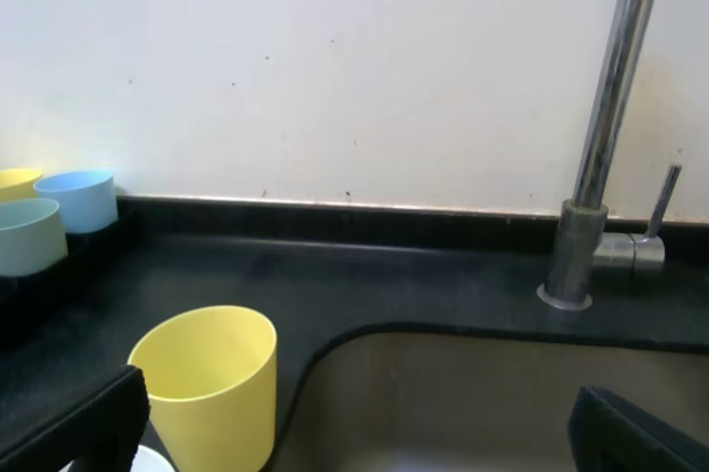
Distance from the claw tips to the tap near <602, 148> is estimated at 346 mm.
